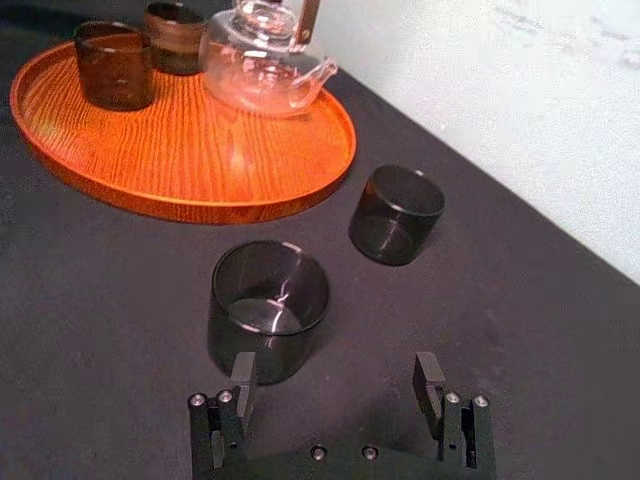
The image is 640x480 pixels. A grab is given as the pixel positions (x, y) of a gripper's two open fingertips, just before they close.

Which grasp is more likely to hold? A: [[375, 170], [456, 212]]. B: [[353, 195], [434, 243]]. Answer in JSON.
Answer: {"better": "B", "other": "misses"}

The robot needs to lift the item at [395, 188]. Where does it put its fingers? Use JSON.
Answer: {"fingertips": [[349, 193], [441, 238]]}

